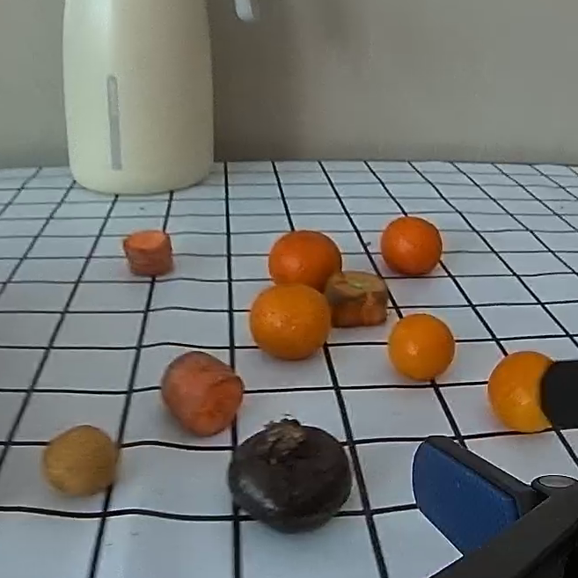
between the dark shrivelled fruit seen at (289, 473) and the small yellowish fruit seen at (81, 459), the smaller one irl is the small yellowish fruit.
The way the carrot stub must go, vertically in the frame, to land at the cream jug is up.
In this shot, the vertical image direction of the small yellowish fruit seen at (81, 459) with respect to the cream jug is down.
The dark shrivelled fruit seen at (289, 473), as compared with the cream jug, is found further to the right in the image.
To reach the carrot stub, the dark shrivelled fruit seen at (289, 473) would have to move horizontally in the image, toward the left.
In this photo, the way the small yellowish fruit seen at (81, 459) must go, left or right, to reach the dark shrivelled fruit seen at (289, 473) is right.
